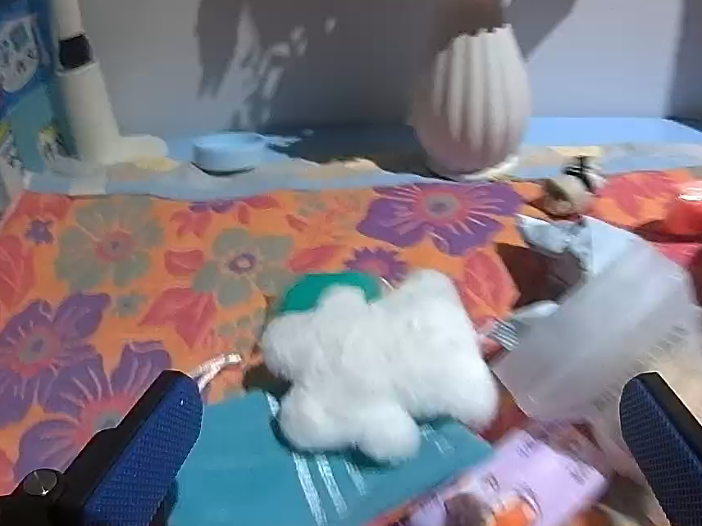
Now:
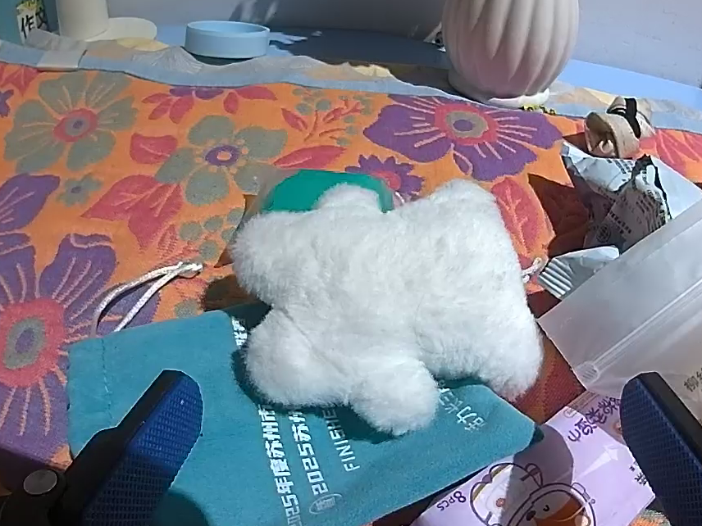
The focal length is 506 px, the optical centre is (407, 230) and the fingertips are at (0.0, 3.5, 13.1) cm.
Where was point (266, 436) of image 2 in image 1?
[300, 472]
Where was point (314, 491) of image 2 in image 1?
[336, 507]
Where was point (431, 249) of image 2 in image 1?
[402, 329]
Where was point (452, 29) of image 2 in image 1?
[420, 118]
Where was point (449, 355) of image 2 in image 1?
[424, 403]
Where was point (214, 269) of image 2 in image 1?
[249, 358]
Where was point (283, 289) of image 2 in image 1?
[300, 370]
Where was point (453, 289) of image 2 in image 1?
[421, 356]
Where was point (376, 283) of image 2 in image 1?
[364, 358]
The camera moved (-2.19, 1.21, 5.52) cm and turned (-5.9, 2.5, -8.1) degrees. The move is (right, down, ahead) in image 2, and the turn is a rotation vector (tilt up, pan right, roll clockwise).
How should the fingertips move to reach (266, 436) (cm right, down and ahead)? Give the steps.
Same point in image 1: (300, 472)
Lens distortion: too large to triangulate
Estimated depth ≈ 13.2 cm
Right of the camera ≈ -4.0 cm
Down from the camera ≈ 5.9 cm
Offset = (right, down, depth) - fingertips = (-4.0, 5.9, 13.2) - (0.0, 3.5, 13.1) = (-4.0, 2.4, 0.1) cm
Between the fingers? no
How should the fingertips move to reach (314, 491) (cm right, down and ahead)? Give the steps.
Same point in image 1: (336, 507)
Lens distortion: too large to triangulate
Estimated depth ≈ 12.1 cm
Right of the camera ≈ -2.5 cm
Down from the camera ≈ 7.0 cm
Offset = (right, down, depth) - fingertips = (-2.5, 7.0, 12.1) - (0.0, 3.5, 13.1) = (-2.5, 3.5, -1.0) cm
Between the fingers? no
